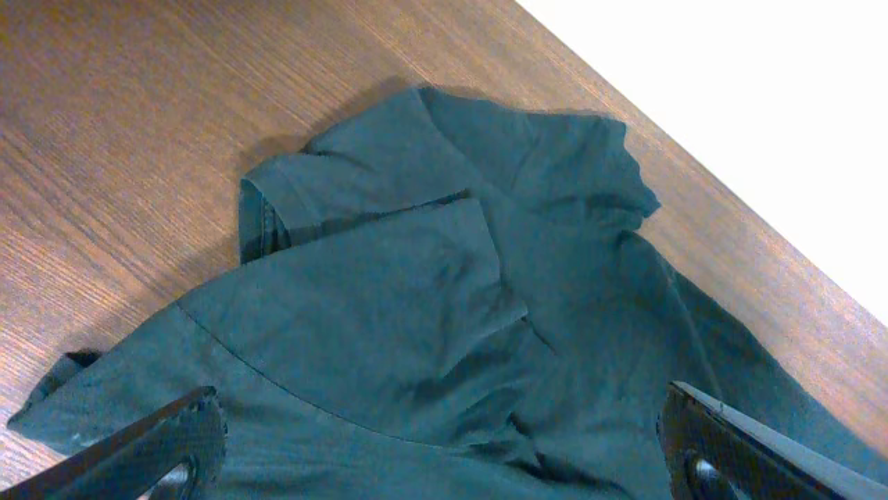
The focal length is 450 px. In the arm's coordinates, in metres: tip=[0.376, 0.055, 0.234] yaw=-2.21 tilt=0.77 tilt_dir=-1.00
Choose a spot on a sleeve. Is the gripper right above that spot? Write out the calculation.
Sleeve: at (373, 300)
Going straight down, the gripper lands at: (330, 378)
Offset right in the image ~ 0.027 m
Offset up in the image ~ 0.056 m
Image right, in the arm's axes = (cos(yaw), sin(yaw)) = (cos(-2.21), sin(-2.21)) = (-0.597, -0.803)
Image up, in the arm's axes = (-sin(yaw), cos(yaw)) = (0.803, -0.597)
Move = offset right * image right + offset up * image up = 0.027 * (-0.597, -0.803) + 0.056 * (0.803, -0.597) = (0.029, -0.055) m
Target = tip + move = (0.376, 0.055) + (0.029, -0.055) = (0.405, 0.000) m
Length of the move = sqrt(0.029**2 + (-0.055)**2) = 0.062 m
Lined up (within 0.02 m)? 0.062 >= 0.02, so no
